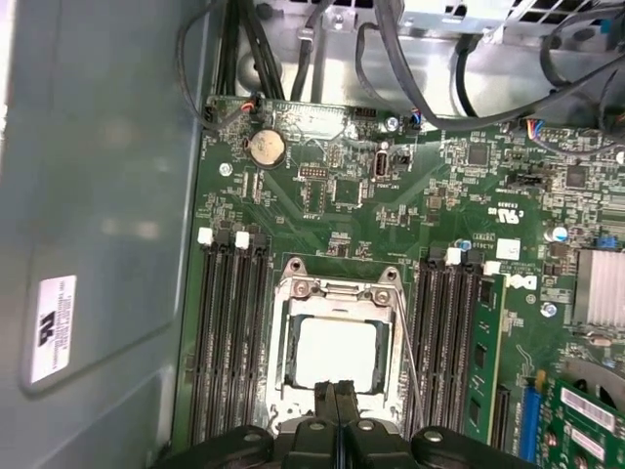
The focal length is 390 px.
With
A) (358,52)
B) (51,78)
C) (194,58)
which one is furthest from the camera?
(358,52)

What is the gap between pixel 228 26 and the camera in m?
0.24

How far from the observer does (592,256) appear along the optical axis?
21.5cm

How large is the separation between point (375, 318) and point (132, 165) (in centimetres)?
14.5

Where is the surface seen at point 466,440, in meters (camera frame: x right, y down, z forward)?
(0.041, 0.054, 0.102)

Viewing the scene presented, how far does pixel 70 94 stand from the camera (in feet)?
0.37

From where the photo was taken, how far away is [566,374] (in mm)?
196

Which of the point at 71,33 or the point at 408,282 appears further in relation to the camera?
the point at 408,282

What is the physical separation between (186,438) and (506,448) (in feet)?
0.61

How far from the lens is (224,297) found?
22.2 centimetres

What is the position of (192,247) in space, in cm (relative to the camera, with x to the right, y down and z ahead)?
(-6.9, 0.5, 22.6)

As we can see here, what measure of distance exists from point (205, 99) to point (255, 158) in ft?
0.16

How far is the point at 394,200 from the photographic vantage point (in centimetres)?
22.6

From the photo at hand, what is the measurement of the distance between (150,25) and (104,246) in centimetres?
9.4

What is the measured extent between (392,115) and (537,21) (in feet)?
0.35

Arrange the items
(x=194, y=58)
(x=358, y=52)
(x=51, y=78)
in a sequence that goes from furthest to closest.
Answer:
(x=358, y=52)
(x=194, y=58)
(x=51, y=78)

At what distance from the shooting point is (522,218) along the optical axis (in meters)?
0.22

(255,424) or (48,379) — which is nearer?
(48,379)

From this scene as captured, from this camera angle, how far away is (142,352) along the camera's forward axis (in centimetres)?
18.0

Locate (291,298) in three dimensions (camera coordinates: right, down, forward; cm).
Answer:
(-1.1, 3.4, 21.9)

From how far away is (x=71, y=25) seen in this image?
0.368 ft

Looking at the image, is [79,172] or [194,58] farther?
[194,58]

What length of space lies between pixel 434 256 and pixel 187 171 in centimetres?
14.3
